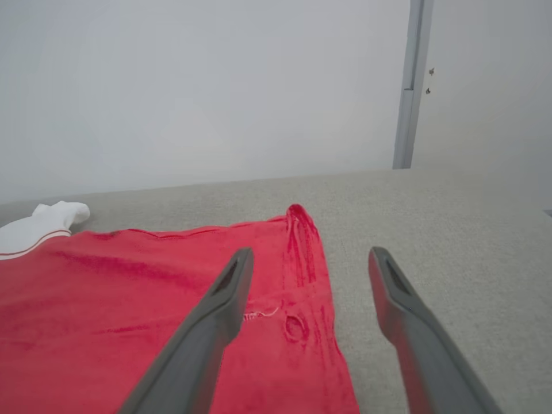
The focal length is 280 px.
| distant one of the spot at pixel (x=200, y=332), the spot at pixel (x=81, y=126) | the spot at pixel (x=81, y=126) |
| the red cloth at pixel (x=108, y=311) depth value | 9.5 inches |
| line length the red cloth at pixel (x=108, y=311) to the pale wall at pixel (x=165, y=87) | 17.4 inches |
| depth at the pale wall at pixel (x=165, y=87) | 21.6 inches |
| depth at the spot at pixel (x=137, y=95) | 21.9 inches |
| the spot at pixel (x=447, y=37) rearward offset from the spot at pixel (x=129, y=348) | 10.9 inches |
